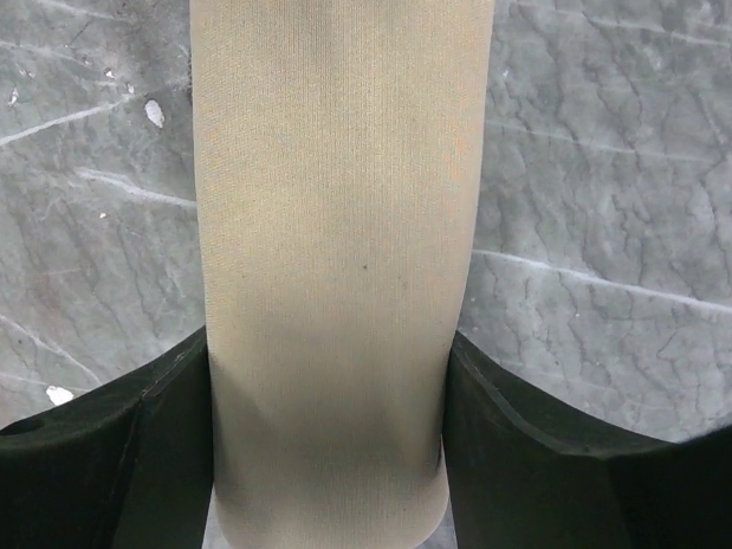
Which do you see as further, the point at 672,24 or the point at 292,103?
the point at 672,24

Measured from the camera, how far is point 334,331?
4.38 inches

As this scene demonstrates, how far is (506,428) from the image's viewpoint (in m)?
0.082

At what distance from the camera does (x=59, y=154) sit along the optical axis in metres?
0.163

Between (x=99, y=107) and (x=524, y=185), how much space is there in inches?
5.35

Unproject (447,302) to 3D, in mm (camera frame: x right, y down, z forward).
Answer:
(19, 7, 121)

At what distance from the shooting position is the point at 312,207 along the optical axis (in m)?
0.104

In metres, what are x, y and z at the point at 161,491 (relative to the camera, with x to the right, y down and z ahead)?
(-0.039, 0.041, 0.096)

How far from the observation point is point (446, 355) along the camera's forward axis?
0.410ft

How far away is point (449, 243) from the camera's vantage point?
11.6 cm

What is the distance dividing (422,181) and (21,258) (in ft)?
0.474

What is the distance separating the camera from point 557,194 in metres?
0.160

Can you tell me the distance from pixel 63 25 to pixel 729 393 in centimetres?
24.4

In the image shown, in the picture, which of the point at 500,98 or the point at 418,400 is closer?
the point at 418,400

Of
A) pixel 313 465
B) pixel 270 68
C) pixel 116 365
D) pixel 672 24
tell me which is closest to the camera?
pixel 270 68

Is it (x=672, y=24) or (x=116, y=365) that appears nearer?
(x=672, y=24)

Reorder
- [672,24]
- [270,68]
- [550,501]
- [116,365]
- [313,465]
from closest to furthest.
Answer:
[550,501], [270,68], [313,465], [672,24], [116,365]

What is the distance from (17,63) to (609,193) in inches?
7.48

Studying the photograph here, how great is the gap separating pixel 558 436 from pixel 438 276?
0.050 m

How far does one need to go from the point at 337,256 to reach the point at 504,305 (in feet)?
0.264

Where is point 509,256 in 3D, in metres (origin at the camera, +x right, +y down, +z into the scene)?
(0.045, -0.006, 0.164)

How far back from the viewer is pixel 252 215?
0.104 m

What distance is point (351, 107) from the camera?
0.328 feet
